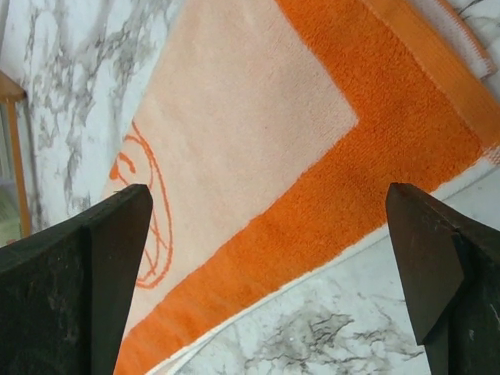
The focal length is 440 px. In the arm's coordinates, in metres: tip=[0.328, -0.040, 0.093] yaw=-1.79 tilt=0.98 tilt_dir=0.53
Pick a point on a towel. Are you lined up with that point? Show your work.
Towel: at (316, 100)
Going straight down, the gripper lands at: (389, 151)
Gap right in the picture ≈ -0.044 m
Gap up in the picture ≈ 0.019 m
Picture right, in the arm's axes = (cos(yaw), sin(yaw)) = (cos(-1.79), sin(-1.79)) = (-0.217, -0.976)
Picture up, in the arm's axes = (-sin(yaw), cos(yaw)) = (0.976, -0.217)
Move = gap right · picture right + gap up · picture up = -0.044 · (-0.217, -0.976) + 0.019 · (0.976, -0.217) = (0.028, 0.039) m
New position = tip + move = (0.328, -0.040) + (0.028, 0.039) = (0.356, -0.001) m
Length of the move = √(0.028² + 0.039²) = 0.048 m
Lined up (within 0.02 m)? 0.048 ≥ 0.02, so no
